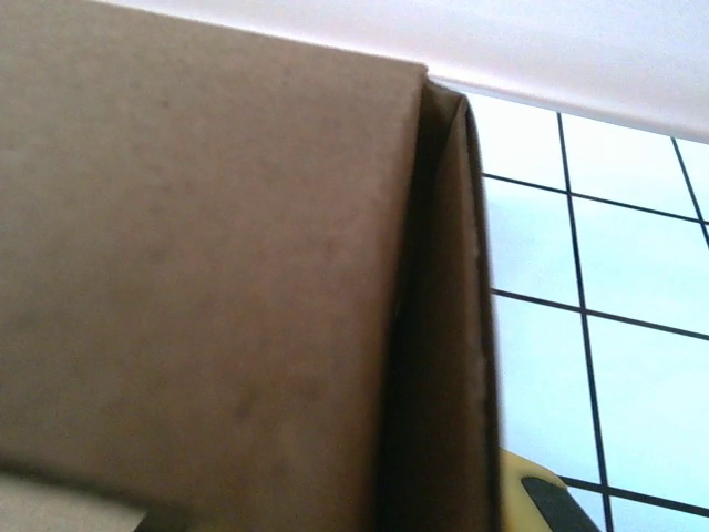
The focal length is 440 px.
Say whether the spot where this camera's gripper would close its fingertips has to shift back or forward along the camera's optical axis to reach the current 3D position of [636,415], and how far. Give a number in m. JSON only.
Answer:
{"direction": "forward", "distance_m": 0.139}

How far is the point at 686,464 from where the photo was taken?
0.22 meters

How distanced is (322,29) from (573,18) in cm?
21.0

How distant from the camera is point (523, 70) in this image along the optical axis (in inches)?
15.24

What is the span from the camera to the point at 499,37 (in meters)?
0.37

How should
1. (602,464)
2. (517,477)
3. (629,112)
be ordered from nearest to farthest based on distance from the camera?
(517,477) < (602,464) < (629,112)

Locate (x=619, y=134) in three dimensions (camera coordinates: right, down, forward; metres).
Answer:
(0.224, -0.115, 0.366)

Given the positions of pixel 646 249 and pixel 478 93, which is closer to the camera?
pixel 646 249

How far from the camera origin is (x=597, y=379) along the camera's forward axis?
9.49 inches

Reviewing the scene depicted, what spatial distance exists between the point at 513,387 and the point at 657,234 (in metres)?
0.17

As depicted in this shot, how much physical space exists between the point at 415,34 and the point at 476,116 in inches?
3.78

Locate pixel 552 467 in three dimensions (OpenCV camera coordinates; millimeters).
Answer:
(97, 96, 213)

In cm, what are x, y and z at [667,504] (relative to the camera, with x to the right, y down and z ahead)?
(15.1, 11.3, 20.9)

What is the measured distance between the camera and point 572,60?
0.38 m

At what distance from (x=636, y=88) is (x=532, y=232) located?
20.6cm

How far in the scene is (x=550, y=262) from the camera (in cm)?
28.2

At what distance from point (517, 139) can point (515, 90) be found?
0.07 meters

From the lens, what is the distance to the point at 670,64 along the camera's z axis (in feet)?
1.19

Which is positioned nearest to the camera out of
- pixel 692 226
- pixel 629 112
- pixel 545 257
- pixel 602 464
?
pixel 602 464

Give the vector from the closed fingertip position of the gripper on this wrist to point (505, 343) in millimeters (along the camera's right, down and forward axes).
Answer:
(84, 7, 154)

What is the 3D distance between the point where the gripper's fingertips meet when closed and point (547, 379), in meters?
0.18

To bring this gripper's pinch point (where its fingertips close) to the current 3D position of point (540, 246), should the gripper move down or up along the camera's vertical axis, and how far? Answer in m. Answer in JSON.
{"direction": "up", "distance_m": 0.050}

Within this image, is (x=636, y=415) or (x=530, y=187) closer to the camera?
(x=636, y=415)

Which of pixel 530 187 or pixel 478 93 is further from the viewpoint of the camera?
pixel 478 93

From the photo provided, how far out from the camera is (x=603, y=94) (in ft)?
1.28

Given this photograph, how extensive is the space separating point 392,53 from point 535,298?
0.26 metres

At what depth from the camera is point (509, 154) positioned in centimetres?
33.6
